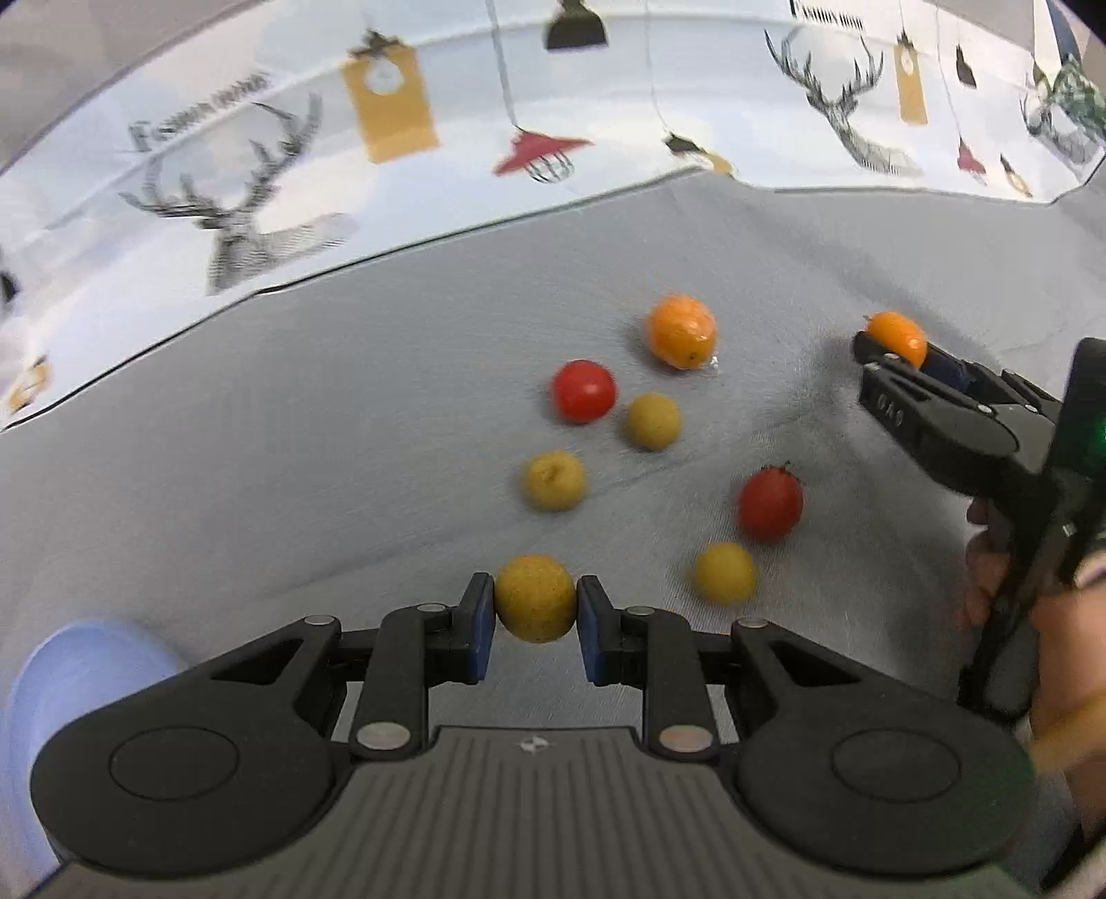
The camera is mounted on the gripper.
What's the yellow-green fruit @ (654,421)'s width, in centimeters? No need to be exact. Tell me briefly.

Measured across, the yellow-green fruit @ (654,421) comes to 3cm.

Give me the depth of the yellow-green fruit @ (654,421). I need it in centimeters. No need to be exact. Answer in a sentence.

From where the picture was taken, the yellow-green fruit @ (654,421) is about 23cm away.

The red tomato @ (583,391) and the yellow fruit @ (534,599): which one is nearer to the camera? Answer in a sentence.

Of the two, the red tomato @ (583,391) and the yellow fruit @ (534,599), the one nearest the camera is the yellow fruit.

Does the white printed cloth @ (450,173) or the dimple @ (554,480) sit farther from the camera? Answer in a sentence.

For the white printed cloth @ (450,173) versus the dimple @ (554,480), the deeper object is the white printed cloth.

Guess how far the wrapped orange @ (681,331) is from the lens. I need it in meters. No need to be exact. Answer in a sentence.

Seen from the camera, the wrapped orange @ (681,331) lies at a depth of 0.25m.

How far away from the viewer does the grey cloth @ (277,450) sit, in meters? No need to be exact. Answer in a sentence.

The estimated depth of the grey cloth @ (277,450) from the camera is 0.25m.

